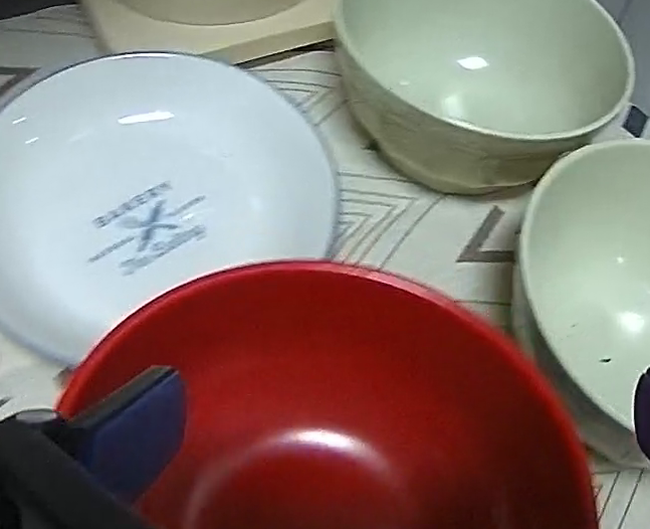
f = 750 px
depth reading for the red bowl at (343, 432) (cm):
27.3
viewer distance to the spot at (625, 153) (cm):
30.5
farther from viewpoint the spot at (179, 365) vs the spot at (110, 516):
spot at (179, 365)
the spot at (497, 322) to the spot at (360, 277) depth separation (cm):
8.6
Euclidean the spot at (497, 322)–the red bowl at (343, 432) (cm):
10.0
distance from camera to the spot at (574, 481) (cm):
21.6
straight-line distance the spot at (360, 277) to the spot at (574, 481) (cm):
9.6
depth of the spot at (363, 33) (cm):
37.9
